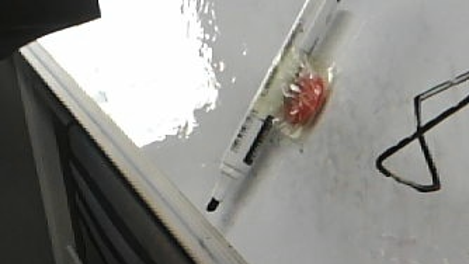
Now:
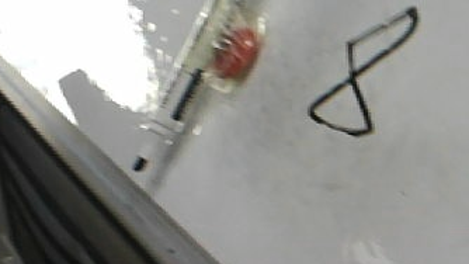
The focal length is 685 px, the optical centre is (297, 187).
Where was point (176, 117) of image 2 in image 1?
[246, 161]
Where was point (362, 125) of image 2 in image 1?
[430, 181]
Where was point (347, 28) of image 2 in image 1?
[414, 82]
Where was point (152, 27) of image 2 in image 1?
[221, 66]
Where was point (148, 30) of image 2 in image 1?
[217, 69]
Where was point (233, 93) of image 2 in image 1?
[302, 139]
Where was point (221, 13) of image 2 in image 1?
[290, 61]
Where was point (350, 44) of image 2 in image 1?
[417, 98]
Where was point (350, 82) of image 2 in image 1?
[417, 136]
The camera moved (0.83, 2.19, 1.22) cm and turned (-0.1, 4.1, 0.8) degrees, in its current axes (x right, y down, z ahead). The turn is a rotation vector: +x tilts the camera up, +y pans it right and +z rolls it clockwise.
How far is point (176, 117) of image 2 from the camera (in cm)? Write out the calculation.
In image 1: (246, 161)
Lens distortion: small
With the camera's turn undone = (246, 161) rotated by (0.1, -4.1, -0.8) degrees = (196, 161)
Parallax in y = 161 - 117 = 44 px
Pixels from centre = 161 - 187 = -26 px
Depth = (focal length * move down - pixels from centre * move ahead) / parallax = (685 * 2.19 - (-26) * 1.22) / 44 = (1500.15 - (-31.72)) / 44 = 1531.87 / 44 = 34.8 cm
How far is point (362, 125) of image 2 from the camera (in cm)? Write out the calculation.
In image 1: (430, 181)
Lens distortion: small
With the camera's turn undone = (430, 181) rotated by (0.1, -4.1, -0.8) degrees = (380, 178)
Parallax in y = 178 - 125 = 53 px
Pixels from centre = 178 - 187 = -9 px
Depth = (focal length * move down - pixels from centre * move ahead) / parallax = (685 * 2.19 - (-9) * 1.22) / 53 = (1500.15 - (-10.98)) / 53 = 1511.13 / 53 = 28.5 cm
